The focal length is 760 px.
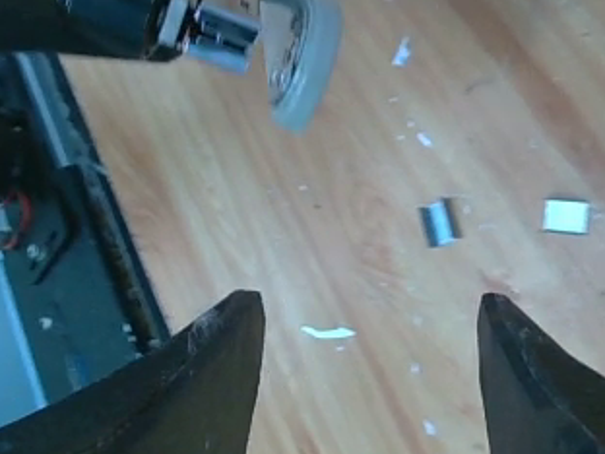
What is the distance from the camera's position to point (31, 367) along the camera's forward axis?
0.584 meters

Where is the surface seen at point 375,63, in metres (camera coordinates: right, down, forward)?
(0.034, -0.077, 0.350)

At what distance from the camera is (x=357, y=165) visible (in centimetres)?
35.8

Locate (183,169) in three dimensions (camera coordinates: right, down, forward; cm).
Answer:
(-6.9, -3.4, 45.9)

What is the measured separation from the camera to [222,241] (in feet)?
1.417

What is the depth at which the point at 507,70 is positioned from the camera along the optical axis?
11.76 inches

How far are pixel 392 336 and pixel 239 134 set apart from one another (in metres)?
0.149

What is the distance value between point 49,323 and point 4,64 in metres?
0.208

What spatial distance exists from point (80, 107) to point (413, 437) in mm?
345

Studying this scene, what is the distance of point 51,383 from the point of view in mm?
562

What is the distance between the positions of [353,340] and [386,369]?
2.4 centimetres

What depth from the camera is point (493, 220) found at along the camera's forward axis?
0.994 ft

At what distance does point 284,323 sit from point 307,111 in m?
0.209

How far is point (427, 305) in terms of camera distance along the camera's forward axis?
0.327 metres

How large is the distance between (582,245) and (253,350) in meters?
0.175

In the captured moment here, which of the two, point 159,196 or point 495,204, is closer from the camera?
point 495,204

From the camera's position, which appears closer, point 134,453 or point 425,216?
point 134,453

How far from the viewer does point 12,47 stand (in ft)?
0.664

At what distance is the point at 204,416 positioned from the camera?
0.108m

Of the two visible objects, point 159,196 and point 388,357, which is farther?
point 159,196

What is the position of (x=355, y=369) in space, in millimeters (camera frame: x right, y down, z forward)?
(26, 67, 358)

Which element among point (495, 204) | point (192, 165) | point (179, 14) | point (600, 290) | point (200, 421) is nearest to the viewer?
point (200, 421)

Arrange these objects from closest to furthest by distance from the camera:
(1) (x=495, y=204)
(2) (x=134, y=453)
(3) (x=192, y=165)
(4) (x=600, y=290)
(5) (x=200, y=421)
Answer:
(2) (x=134, y=453) < (5) (x=200, y=421) < (4) (x=600, y=290) < (1) (x=495, y=204) < (3) (x=192, y=165)
